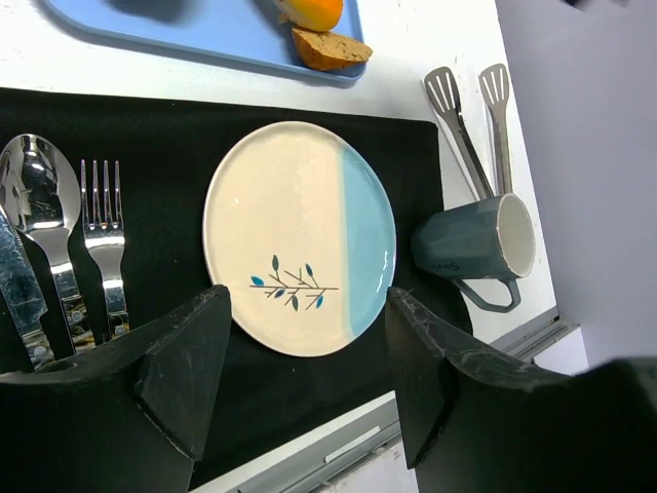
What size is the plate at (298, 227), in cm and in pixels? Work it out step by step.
Real size ≈ 20.8 cm
Edges: (299, 122), (299, 356)
Apparent size = 356 - 122 = 234 px
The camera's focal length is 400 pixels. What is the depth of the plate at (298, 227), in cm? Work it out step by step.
Distance = focal length × real size / apparent size = 400 × 20.8 / 234 = 35.6 cm
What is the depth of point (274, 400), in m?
0.33
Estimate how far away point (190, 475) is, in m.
0.10
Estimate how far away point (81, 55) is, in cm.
28.1
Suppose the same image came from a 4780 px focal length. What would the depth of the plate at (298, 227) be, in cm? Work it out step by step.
Distance = focal length × real size / apparent size = 4780 × 20.8 / 234 = 424.9 cm
